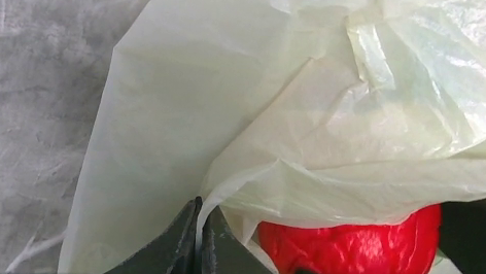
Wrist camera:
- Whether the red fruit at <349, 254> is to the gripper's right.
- Yes.
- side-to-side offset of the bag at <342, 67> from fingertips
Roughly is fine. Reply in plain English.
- Compared with the fingertips, the bag at <342, 67> sits off to the side by 5cm to the right.
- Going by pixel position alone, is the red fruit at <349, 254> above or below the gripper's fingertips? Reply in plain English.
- In the picture, the red fruit at <349, 254> is below the gripper's fingertips.
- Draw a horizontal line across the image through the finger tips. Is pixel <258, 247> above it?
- No.
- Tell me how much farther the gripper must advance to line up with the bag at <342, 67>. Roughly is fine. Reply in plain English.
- The approach depth from the fingertips to the bag at <342, 67> is about 5cm.
